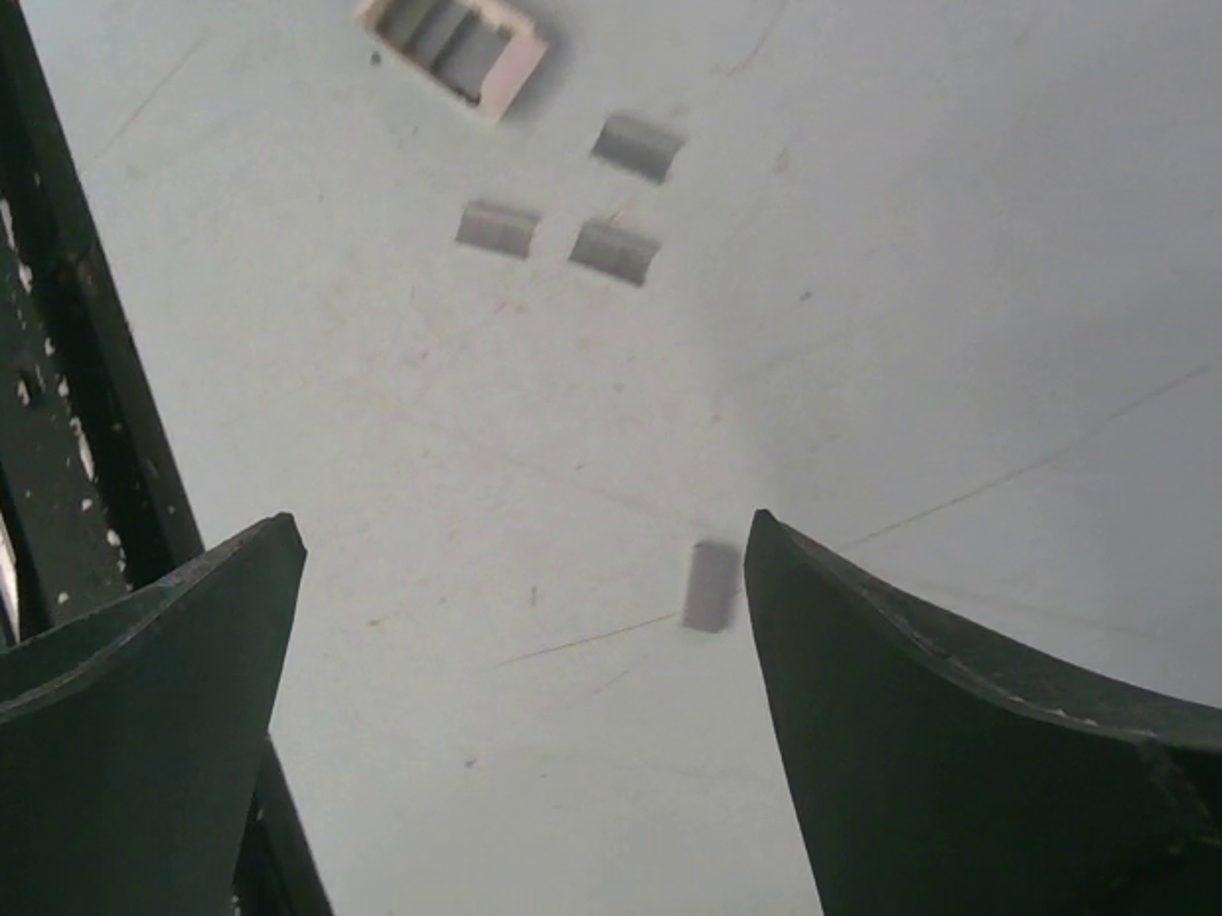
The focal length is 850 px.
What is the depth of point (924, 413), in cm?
26.2
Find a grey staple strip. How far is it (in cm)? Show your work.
Position in the image: (611, 249)
Endpoints: (579, 238), (649, 265)
Size in the image = √((649 - 579)² + (265 - 238)²) = 75 px
Physical size ≈ 2.5 cm
Depth = focal length · physical size / size in the image = 850 · 2.5 / 75 = 28.3 cm
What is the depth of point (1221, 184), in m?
0.243
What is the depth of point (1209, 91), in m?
0.244
